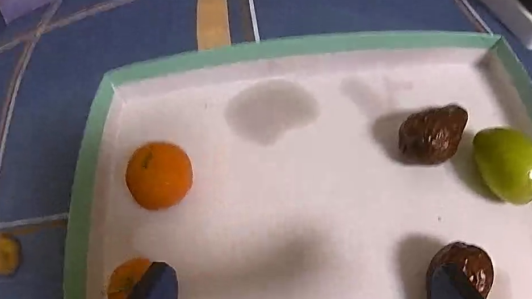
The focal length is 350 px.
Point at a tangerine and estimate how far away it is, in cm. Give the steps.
Position in the image: (160, 172)
Opposite edges: (155, 141), (162, 209)
Apparent span = √((162 - 155)² + (209 - 141)²) = 68 px
Physical span ≈ 3.6 cm
Distance from the camera = focal length · physical span / apparent span = 350 · 3.6 / 68 = 18.5 cm
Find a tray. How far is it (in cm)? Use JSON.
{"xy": [302, 241], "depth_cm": 18.2}
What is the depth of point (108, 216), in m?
0.189
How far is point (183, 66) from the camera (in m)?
0.214
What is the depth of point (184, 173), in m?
0.178
